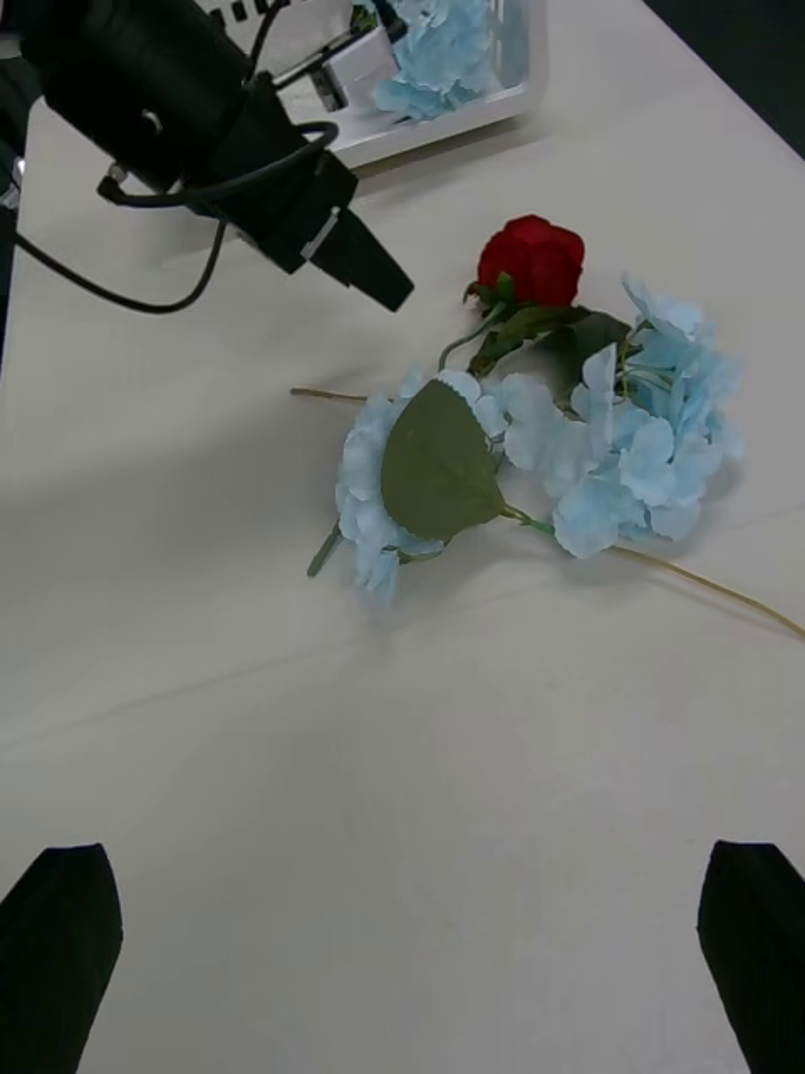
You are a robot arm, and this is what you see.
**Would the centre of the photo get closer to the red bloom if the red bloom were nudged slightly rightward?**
No

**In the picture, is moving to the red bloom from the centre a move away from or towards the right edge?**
Towards

